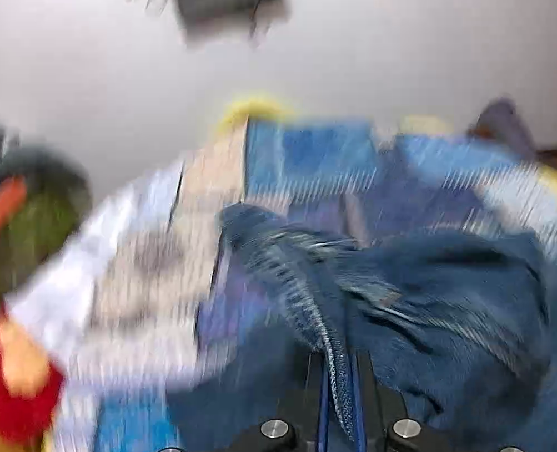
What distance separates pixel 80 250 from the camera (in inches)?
26.16

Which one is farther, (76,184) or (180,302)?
(76,184)

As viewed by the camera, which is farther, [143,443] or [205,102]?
[205,102]

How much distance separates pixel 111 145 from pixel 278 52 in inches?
32.89

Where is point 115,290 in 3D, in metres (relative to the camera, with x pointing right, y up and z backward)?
(-0.275, -0.096, -0.518)

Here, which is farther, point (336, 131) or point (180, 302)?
point (336, 131)

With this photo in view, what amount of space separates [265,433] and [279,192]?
561mm

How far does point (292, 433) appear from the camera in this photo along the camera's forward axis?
0.227ft

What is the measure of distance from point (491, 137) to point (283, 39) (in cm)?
98.8

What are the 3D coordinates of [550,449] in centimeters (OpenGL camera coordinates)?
(15.7, -12.9, -12.0)

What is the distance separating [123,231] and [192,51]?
0.940 m

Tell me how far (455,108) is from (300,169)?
1.144m

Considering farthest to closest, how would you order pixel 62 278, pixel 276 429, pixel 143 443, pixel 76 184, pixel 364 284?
pixel 76 184
pixel 62 278
pixel 143 443
pixel 364 284
pixel 276 429

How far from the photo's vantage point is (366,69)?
1.294 meters

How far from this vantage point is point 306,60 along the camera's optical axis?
1281mm

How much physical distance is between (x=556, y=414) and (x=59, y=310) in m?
0.688

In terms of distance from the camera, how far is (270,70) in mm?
1303

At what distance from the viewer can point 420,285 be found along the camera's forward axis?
0.159 m

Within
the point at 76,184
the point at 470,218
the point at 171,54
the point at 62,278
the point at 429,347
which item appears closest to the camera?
the point at 429,347

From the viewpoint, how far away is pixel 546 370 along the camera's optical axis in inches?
6.04

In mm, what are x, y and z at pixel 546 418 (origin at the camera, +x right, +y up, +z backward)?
(161, -114, -135)

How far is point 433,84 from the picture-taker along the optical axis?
1313mm

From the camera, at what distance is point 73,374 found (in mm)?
376
